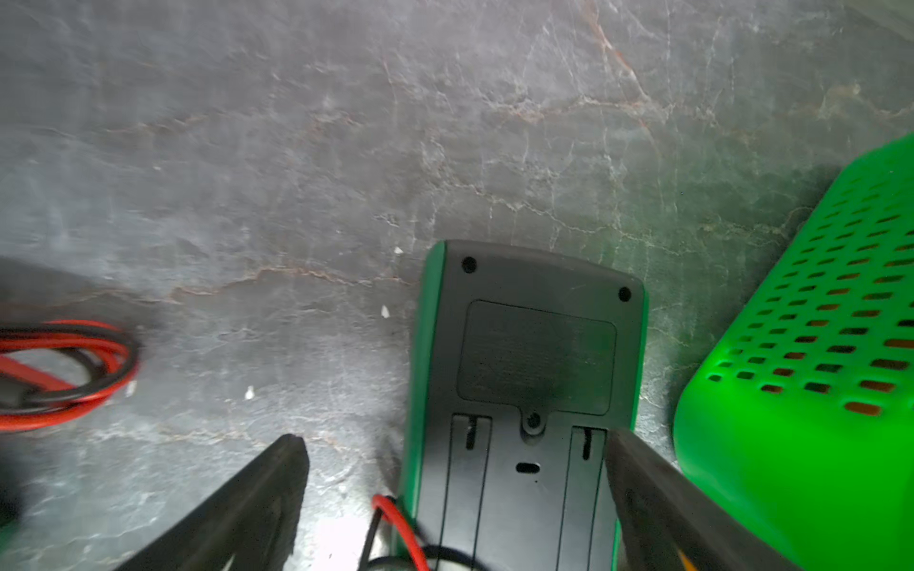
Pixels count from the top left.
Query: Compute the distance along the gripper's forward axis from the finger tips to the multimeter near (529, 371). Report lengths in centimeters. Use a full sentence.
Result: In the gripper's forward direction, the gap from the tips to the multimeter near (529, 371) measures 2.1 centimeters.
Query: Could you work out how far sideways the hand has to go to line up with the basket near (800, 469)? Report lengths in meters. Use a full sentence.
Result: Seen from the wrist camera, the basket near (800, 469) is offset from the fingertips by 0.097 meters right.
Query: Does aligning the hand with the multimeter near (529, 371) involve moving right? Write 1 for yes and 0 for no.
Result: 1
